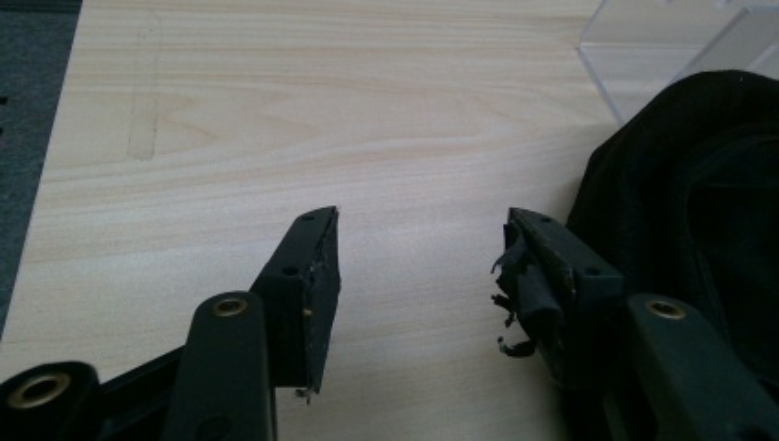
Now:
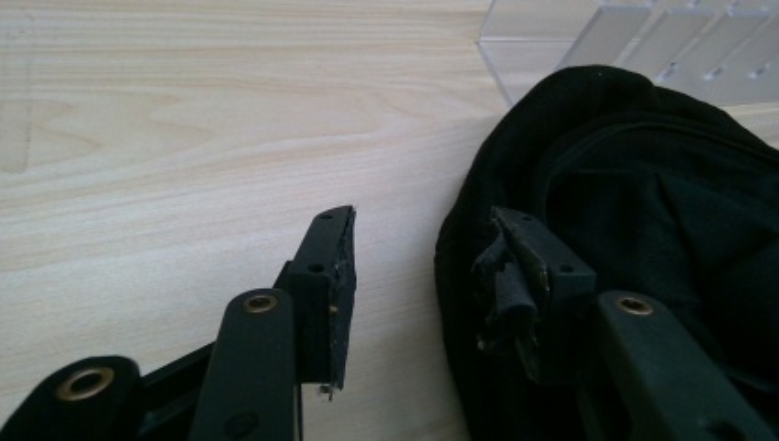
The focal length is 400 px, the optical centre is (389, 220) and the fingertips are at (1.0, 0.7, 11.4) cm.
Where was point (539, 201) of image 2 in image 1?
[678, 213]
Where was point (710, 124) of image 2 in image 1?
out of view
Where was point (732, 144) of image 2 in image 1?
out of view
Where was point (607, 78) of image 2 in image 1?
[747, 84]
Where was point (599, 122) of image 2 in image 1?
[732, 133]
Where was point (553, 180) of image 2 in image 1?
[691, 192]
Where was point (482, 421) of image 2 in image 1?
out of view
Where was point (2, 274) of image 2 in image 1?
[136, 254]
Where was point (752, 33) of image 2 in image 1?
out of view
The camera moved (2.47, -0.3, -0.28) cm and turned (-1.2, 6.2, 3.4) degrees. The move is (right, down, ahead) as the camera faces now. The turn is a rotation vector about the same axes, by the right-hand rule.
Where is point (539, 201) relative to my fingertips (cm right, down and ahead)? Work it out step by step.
Match in image 1: (678, 213)
Lens distortion: small
Without the rotation = (678, 213) rotated by (1.2, -6.2, -3.4) degrees = (616, 191)
Shift in x = 616 - 539 = 77 px
Pixels from centre = 616 - 389 = 227 px
Depth = (focal length * move right - pixels from centre * move ahead) / shift = (400 * 2.47 - 227 * (-0.28)) / 77 = (988 - (-63.56)) / 77 = 1051.56 / 77 = 13.7 cm
Right of the camera = (x - centre x) * depth / focal length = (539 - 389) * 13.7 / 400 = 5.1 cm
Down from the camera = (y - centre y) * depth / focal length = (201 - 220) * 13.7 / 400 = -0.7 cm
From the fingertips = (right, down, depth) - fingertips = (5.1, -0.7, 13.7) - (1.0, 0.7, 11.4) = (4.1, -1.4, 2.3) cm
Would closing now pinch that exact spot? no
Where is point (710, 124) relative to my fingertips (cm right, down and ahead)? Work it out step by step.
Match in image 1: out of view, so can't triangulate
Depth ~ 18.5 cm
Right of the camera ~ 15.0 cm
Down from the camera ~ -4.5 cm
From the fingertips = (right, down, depth) - fingertips = (15.0, -4.5, 18.5) - (1.0, 0.7, 11.4) = (14.0, -5.2, 7.1) cm
Would closing now pinch that exact spot? no
